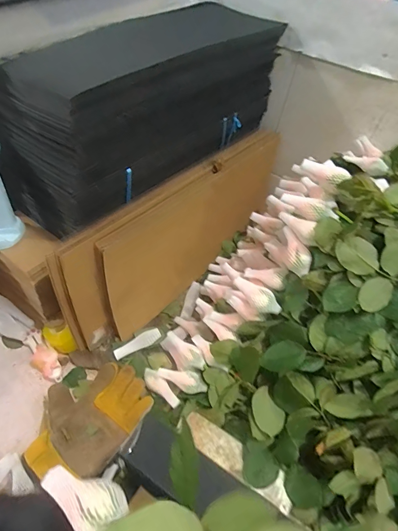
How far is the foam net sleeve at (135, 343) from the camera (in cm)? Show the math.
Edge pixels: (113, 355), (160, 332)
Real size ≈ 9.5 cm
Size in pixels = √((160 − 113)² + (355 − 332)²) = 52 px
Focal length ≈ 360 px
Distance = focal length × real size / size in pixels = 360 × 9.5 / 52 = 65.8 cm
